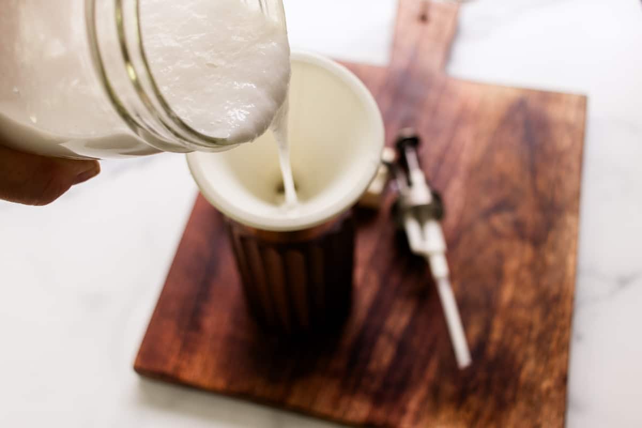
depth separation pixel (107,5) to pixel (297,237):
148mm.
depth separation pixel (14,2) to pixel (464,352):
210mm.
viewer distance to the white plastic funnel:
551mm.
distance from pixel (464,352) to the white plastic funnel at (314,153):
165mm.
est. distance pixel (107,5) to pixel (297,237):
192mm.
